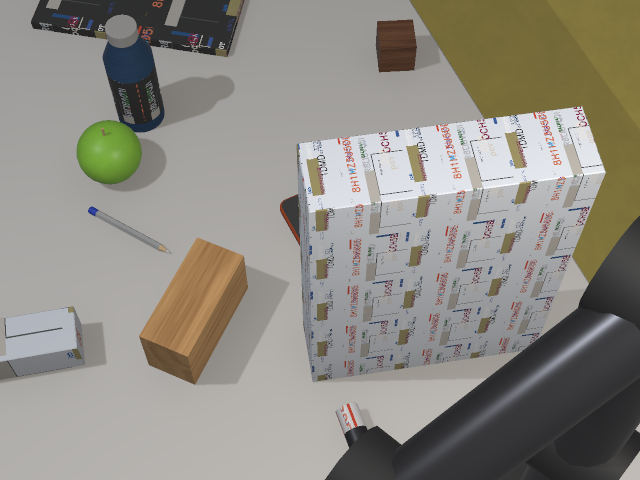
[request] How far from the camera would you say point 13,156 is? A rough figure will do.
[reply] 1115 mm
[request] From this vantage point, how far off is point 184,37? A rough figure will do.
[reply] 1181 mm
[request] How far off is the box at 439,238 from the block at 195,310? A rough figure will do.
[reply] 264 mm
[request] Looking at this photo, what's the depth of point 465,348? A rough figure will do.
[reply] 976 mm
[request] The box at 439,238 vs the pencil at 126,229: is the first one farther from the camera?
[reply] no
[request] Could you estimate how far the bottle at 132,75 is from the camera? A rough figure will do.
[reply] 1050 mm
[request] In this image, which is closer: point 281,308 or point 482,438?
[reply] point 482,438
